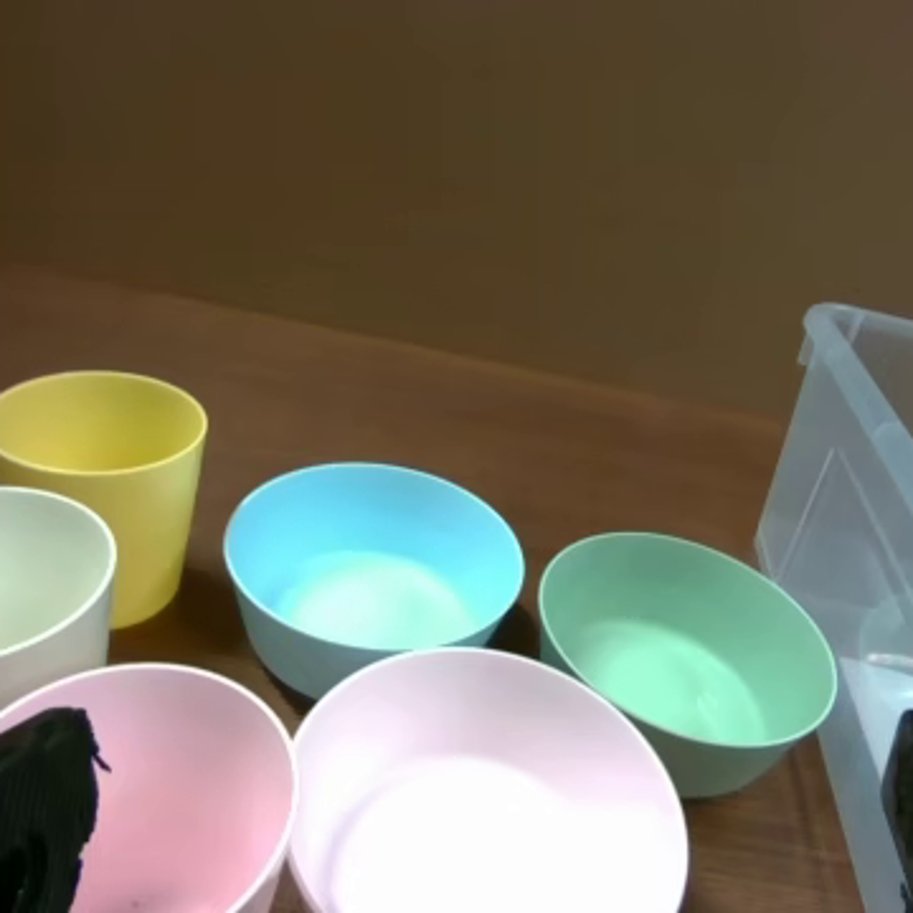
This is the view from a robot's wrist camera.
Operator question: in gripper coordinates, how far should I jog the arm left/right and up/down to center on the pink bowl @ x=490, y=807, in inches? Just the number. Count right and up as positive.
(-0.1, -6.2)
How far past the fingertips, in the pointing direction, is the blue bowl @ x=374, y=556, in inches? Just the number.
10.1
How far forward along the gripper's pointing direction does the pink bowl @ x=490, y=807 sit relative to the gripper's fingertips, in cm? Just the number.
12.8
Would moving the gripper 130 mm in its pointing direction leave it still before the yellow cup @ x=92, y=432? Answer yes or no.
yes
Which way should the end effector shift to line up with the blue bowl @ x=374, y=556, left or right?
left
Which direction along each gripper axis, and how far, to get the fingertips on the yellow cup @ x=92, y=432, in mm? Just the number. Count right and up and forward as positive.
(-165, -66, 234)
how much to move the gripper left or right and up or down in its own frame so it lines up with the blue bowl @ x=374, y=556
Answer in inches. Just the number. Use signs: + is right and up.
(-2.3, -5.5)
